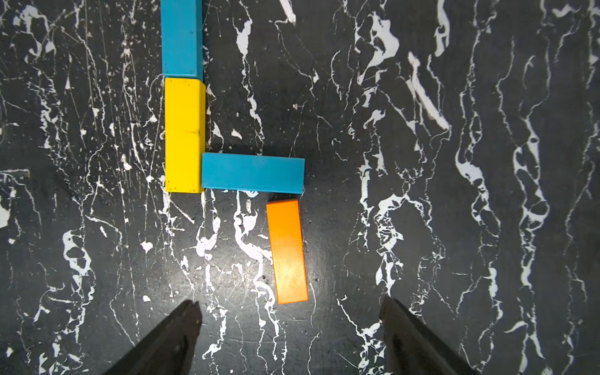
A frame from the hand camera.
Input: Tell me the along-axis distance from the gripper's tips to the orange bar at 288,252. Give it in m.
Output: 0.086 m in the pointing direction.
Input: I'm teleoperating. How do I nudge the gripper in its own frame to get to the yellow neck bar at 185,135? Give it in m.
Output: It's 0.093 m left, 0.047 m up and 0.119 m forward in the gripper's frame.
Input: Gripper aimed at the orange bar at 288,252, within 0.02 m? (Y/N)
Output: N.
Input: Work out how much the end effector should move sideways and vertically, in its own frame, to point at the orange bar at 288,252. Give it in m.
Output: In the gripper's own frame, pointing the fingers straight at the orange bar at 288,252 calls for a shift of 0.004 m left and 0.045 m down.
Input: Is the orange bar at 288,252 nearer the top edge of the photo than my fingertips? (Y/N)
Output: Y.
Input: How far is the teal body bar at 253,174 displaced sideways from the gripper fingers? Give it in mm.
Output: 35 mm left, roughly.
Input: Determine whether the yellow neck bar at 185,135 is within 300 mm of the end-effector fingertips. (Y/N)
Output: Y.
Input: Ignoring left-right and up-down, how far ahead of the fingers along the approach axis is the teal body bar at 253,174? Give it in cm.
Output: Roughly 10.9 cm.
